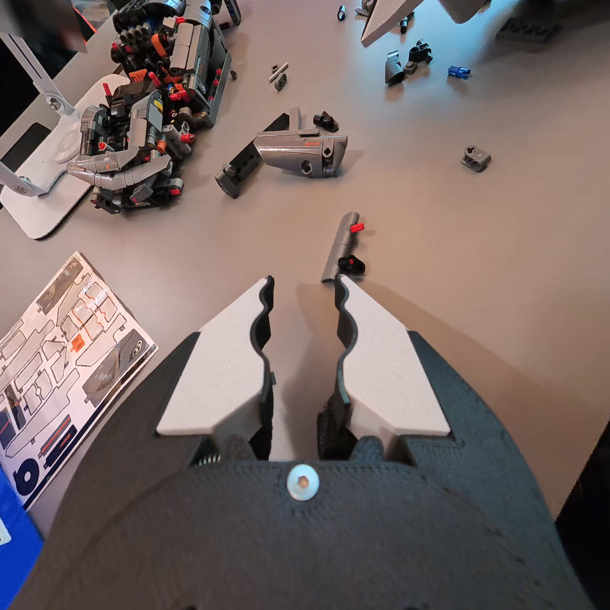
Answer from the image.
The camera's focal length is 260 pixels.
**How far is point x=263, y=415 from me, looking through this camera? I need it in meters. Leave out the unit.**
0.074

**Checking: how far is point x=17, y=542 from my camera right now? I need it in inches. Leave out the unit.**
6.2

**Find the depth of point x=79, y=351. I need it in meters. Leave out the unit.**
0.210

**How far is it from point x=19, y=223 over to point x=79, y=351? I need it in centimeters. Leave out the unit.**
22.0

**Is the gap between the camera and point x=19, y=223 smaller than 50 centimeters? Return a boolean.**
True

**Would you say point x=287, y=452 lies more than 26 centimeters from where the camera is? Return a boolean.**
False

